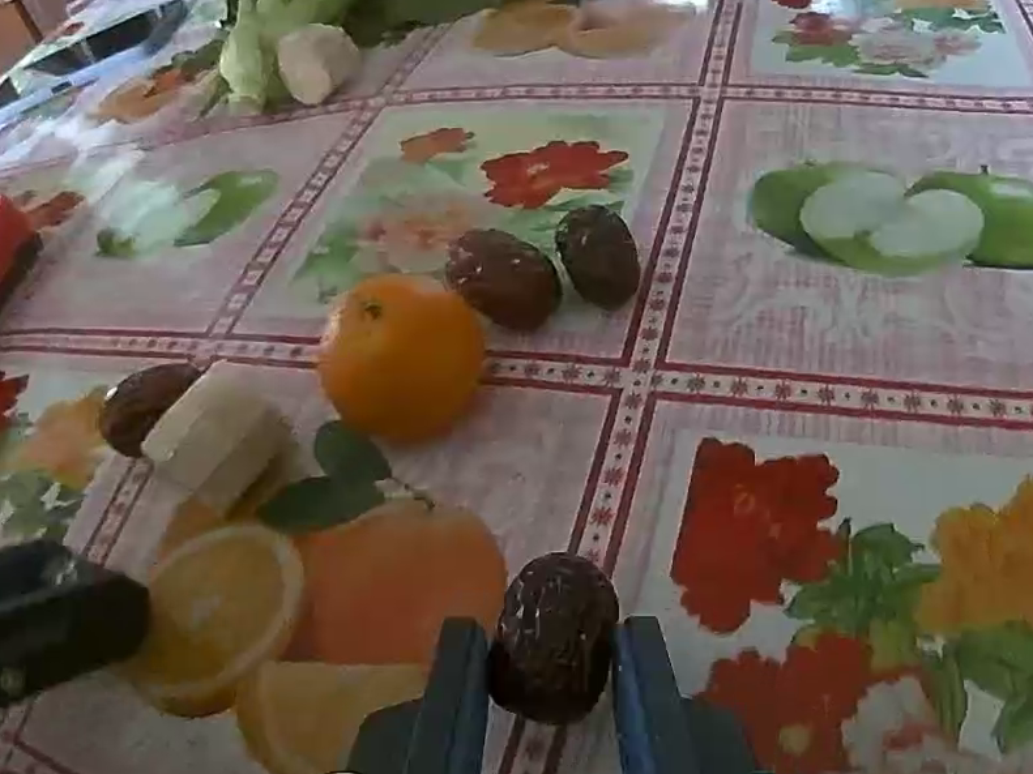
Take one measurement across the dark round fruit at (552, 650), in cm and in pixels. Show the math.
Physical size ≈ 2.7 cm
Endpoints: (534, 720), (577, 556)
Size in the image = √((577 − 534)² + (720 − 556)²) = 170 px
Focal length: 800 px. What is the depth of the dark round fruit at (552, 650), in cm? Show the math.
Distance = focal length × physical size ÷ size in the image = 800 × 2.7 ÷ 170 = 12.7 cm
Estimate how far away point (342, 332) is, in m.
0.161
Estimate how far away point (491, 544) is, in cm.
15.6
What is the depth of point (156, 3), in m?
0.477
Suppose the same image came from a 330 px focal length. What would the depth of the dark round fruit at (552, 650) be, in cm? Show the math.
Distance = focal length × physical size ÷ size in the image = 330 × 2.7 ÷ 170 = 5.2 cm
